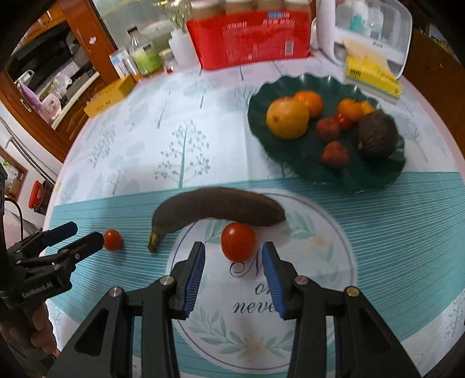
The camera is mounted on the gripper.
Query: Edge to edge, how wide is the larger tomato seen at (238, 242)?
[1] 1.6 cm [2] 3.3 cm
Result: 2
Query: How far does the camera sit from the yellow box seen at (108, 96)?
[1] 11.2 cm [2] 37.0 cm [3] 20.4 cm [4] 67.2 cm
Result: 2
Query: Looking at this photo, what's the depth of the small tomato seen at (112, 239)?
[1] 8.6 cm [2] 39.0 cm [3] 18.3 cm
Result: 3
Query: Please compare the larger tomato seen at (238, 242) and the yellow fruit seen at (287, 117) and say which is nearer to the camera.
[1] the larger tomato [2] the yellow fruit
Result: 1
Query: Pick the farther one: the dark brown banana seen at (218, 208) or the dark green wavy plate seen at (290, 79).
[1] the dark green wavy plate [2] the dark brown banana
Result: 1
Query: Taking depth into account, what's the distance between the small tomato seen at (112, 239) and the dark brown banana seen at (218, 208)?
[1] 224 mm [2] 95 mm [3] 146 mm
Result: 3
